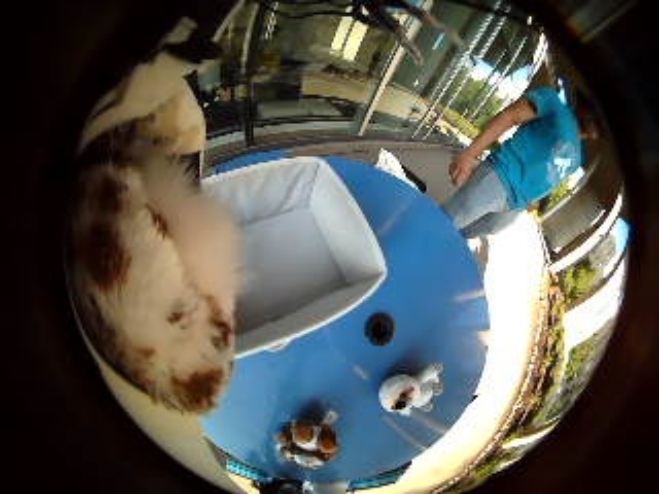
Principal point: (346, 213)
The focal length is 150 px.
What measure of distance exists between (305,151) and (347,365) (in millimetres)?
1608

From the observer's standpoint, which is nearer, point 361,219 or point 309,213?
point 361,219

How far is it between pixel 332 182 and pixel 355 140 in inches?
65.65

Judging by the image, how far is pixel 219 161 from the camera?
3.103 feet

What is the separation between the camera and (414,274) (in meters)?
0.388

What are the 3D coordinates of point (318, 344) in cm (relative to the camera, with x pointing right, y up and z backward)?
(-4.8, -22.2, -25.2)

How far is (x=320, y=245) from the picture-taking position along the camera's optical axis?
33.7 cm

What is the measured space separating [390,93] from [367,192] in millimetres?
1928

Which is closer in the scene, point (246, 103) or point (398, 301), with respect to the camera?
point (398, 301)

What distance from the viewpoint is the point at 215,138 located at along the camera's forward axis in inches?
37.89

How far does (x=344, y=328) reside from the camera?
0.921ft

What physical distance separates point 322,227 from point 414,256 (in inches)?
10.84

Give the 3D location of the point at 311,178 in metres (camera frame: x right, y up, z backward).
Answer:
(-0.061, 0.098, -0.289)

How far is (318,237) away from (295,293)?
0.419ft

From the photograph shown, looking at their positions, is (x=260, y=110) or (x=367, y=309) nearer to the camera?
(x=367, y=309)

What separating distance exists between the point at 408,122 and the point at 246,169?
2788 mm

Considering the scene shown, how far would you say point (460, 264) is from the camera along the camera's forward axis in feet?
1.526

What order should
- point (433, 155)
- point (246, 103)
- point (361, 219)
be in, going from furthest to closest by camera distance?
point (433, 155), point (246, 103), point (361, 219)

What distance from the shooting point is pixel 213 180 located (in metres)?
0.179

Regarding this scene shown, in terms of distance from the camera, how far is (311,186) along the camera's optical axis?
310 millimetres

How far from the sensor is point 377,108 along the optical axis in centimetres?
160.9

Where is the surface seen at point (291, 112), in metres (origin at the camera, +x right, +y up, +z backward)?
(-0.516, 1.157, -1.257)

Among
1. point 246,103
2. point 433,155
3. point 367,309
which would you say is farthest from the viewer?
point 433,155
